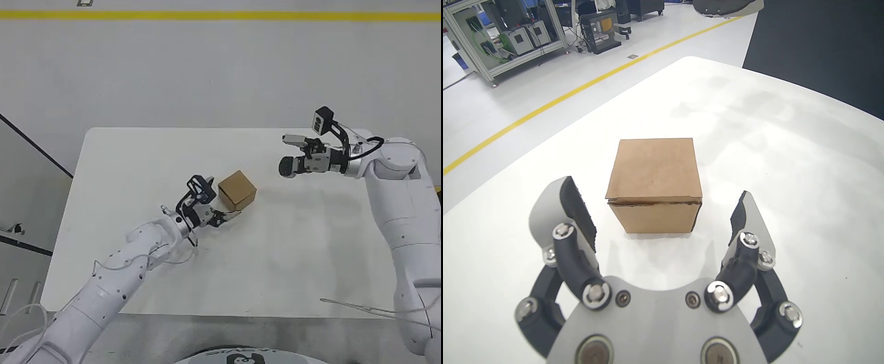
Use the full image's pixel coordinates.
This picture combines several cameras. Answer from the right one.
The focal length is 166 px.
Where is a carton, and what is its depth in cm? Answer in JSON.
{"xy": [655, 184], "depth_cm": 14.3}
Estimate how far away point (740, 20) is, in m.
3.240
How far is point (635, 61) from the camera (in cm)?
212.8
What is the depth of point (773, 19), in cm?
67.9
